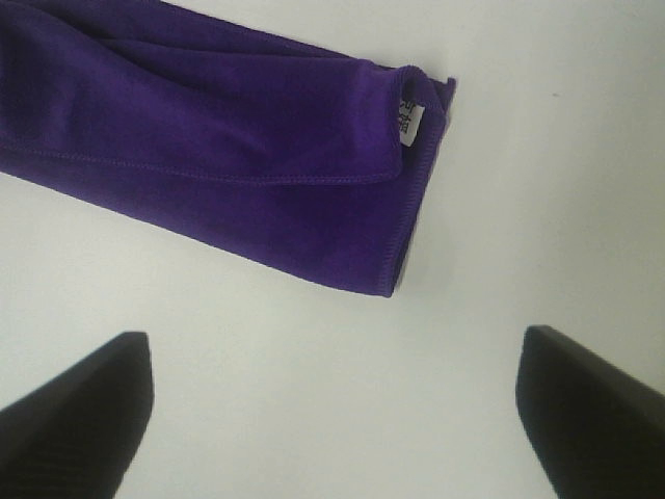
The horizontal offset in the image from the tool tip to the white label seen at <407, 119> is 1.8 in right.
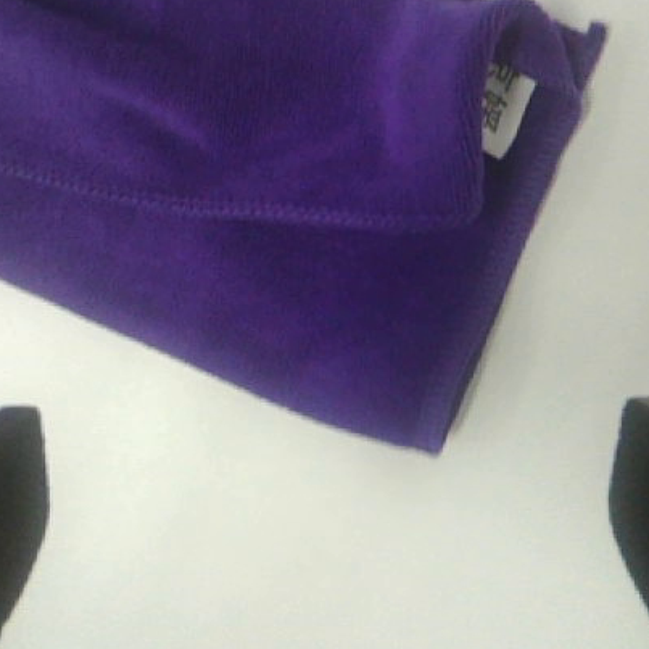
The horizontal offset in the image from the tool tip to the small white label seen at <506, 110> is 2.0 in right.
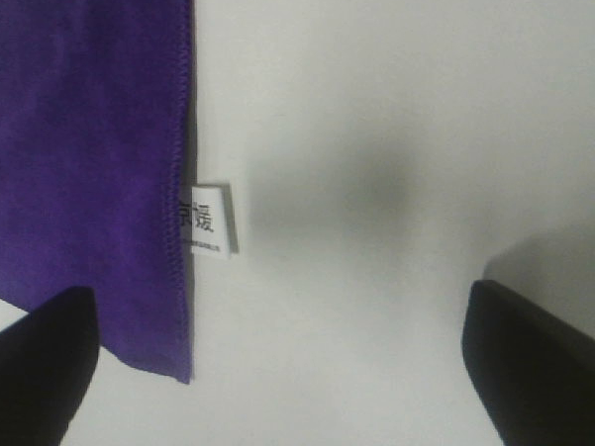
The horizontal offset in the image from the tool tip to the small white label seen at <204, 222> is 0.9 in left.
